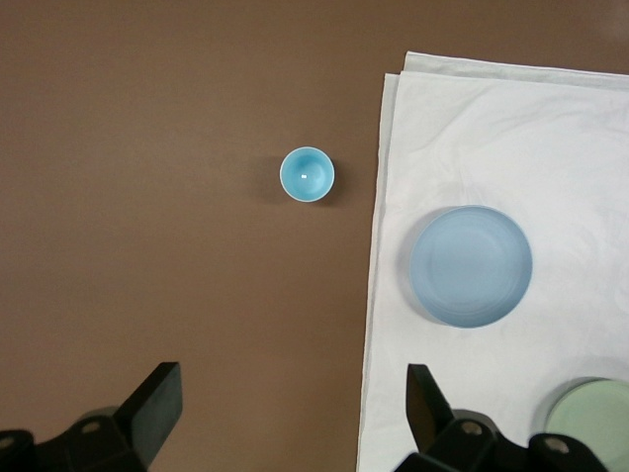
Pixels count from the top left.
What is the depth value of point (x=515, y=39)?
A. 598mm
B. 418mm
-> A
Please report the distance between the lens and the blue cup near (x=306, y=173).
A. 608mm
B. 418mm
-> A
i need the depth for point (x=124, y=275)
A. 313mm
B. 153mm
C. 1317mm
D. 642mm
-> D
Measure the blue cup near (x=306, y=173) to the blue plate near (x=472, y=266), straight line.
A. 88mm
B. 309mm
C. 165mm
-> B
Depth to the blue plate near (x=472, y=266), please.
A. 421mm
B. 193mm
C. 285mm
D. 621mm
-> D
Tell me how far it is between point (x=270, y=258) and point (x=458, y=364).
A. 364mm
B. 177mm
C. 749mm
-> A
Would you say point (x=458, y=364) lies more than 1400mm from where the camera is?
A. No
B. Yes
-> A
